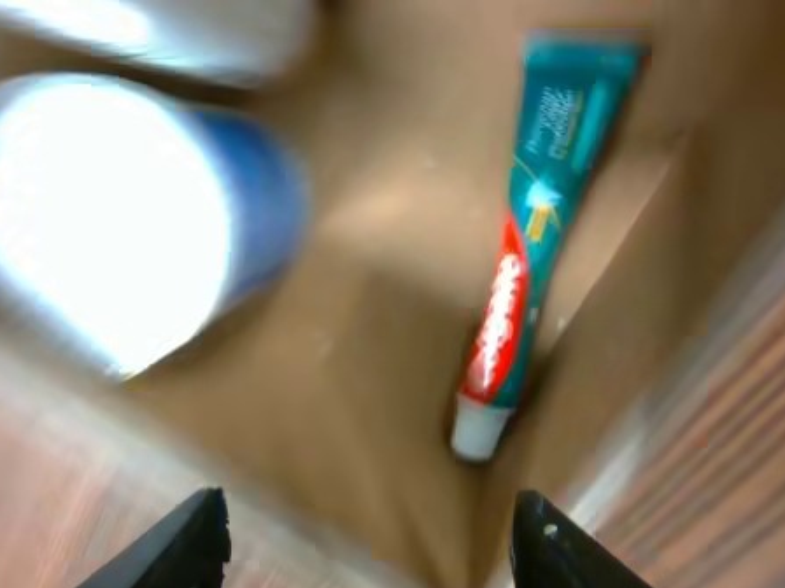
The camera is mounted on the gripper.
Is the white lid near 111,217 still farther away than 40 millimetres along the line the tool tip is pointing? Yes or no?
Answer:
yes
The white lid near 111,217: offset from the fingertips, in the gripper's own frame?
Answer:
6.9 centimetres left, 2.9 centimetres up and 7.7 centimetres forward
